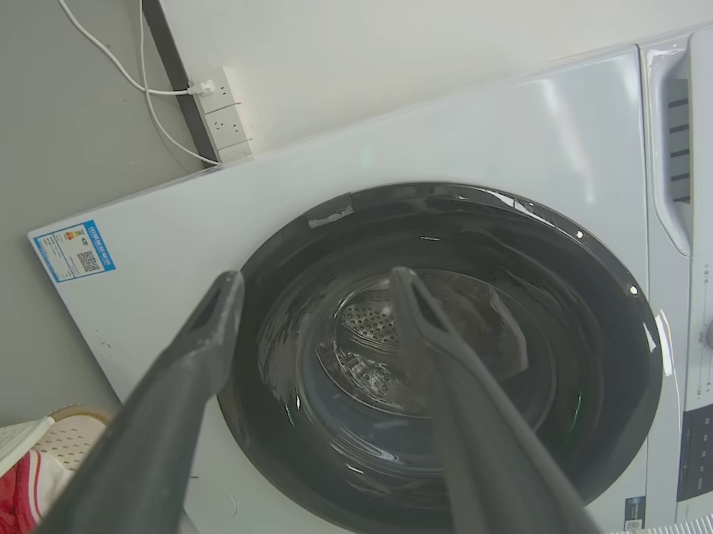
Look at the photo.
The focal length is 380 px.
Input: Does pixel [698, 396] lie farther from the camera than pixel [328, 221]?
Output: Yep.
Input: Camera-wise, pixel [336, 291] or pixel [376, 24], which is closer?
Output: Pixel [336, 291].
Input: In terms of distance from the camera, does pixel [154, 273] exceed pixel [444, 217]?
Output: Yep.
Input: What is the Euclidean distance between pixel [376, 24] and pixel [698, 396] in cm? Round it.
Output: 90 cm.
Input: What is the distance between the camera and pixel [638, 175] in cm? Round it.
Output: 36 cm.
